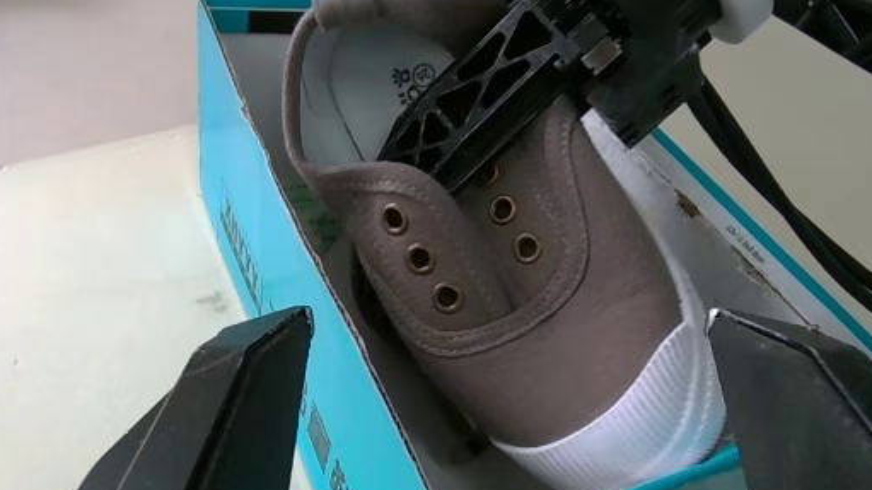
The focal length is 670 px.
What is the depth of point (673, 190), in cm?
20.0
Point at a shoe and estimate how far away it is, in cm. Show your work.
Location: (526, 287)
Endpoints: (386, 310), (603, 164)
Size in the image = √((603 - 386)² + (310 - 164)²) = 262 px
True size ≈ 6.7 cm
Depth = focal length × true size / size in the image = 670 × 6.7 / 262 = 17.1 cm
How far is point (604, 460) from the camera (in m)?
0.17
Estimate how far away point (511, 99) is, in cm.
15.9
